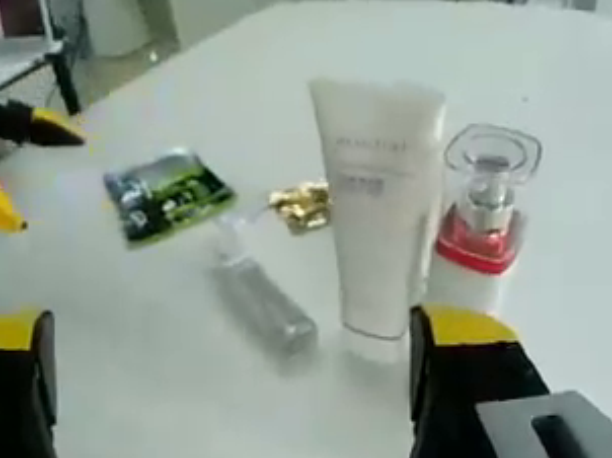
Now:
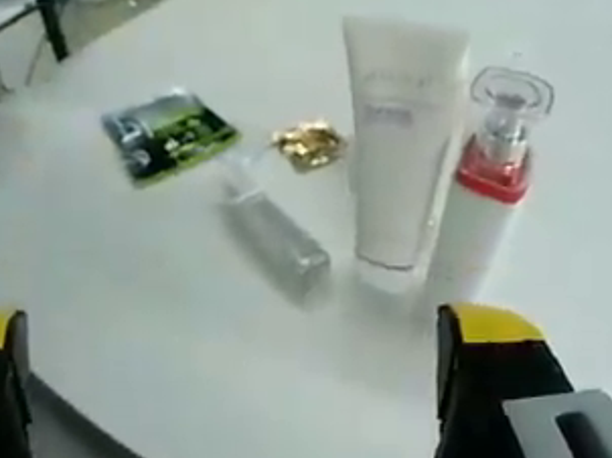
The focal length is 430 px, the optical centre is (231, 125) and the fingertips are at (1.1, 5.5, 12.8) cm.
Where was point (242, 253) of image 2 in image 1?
[233, 319]
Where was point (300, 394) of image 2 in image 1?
out of view
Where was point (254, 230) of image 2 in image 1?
[243, 296]
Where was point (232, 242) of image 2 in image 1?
[223, 308]
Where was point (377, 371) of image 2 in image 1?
[361, 444]
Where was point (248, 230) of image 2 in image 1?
[237, 296]
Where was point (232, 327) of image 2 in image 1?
[214, 395]
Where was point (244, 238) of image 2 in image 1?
[234, 304]
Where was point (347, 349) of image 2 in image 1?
[331, 422]
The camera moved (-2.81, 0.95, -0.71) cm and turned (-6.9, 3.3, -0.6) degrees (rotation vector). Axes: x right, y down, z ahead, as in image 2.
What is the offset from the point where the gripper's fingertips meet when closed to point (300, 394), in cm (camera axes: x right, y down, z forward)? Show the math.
Same point in image 1: out of view, so can't triangulate
Depth by eye ~ 21.9 cm
Right of the camera ~ 4.1 cm
Down from the camera ~ 16.1 cm
Offset = (right, down, depth) - fingertips = (4.1, 16.1, 21.9) - (1.1, 5.5, 12.8) = (3.0, 10.6, 9.1) cm
If I closed now, would that point be between the fingertips? no
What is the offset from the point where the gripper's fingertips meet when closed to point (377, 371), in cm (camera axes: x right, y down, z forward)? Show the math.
Same point in image 1: (361, 444)
Lens distortion: noticeable, but triangulation still works here
Corrected for the turn = (361, 444) rotated by (6.9, -3.3, 0.6) degrees = (323, 367)
Shift in x = 323 - 377 = -54 px
Pixels from centre = 323 - 231 = 92 px
Depth = (focal length * move right - pixels from centre * move ahead) / shift = (430 * (-2.81) - 92 * (-0.71)) / (-54) = (-1208.3 - (-65.32)) / (-54) = -1142.98 / (-54) = 21.2 cm
Right of the camera ~ 8.5 cm
Down from the camera ~ 14.5 cm
Offset = (right, down, depth) - fingertips = (8.5, 14.5, 21.2) - (1.1, 5.5, 12.8) = (7.4, 9.0, 8.4) cm
If I closed now, would that point be between the fingertips? no
